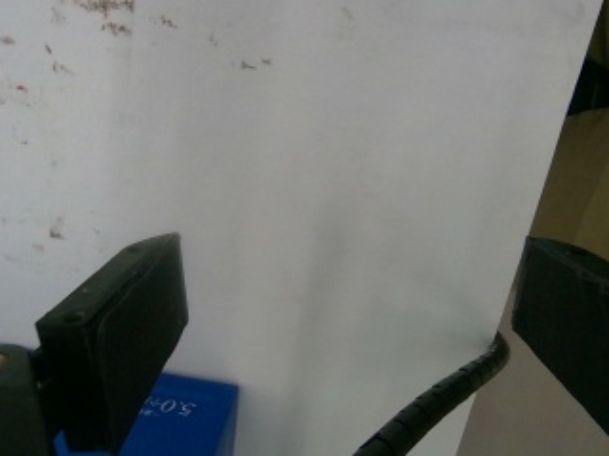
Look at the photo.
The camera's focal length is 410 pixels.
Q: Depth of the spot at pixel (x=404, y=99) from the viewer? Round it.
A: Depth: 21cm.
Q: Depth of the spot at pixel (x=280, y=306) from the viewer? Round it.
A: Depth: 24cm.
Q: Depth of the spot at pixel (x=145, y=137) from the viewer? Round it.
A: Depth: 22cm.
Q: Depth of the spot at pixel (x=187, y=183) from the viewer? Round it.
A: Depth: 23cm.
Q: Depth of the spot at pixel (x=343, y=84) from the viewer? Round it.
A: Depth: 21cm.
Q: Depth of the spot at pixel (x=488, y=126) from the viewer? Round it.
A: Depth: 21cm.
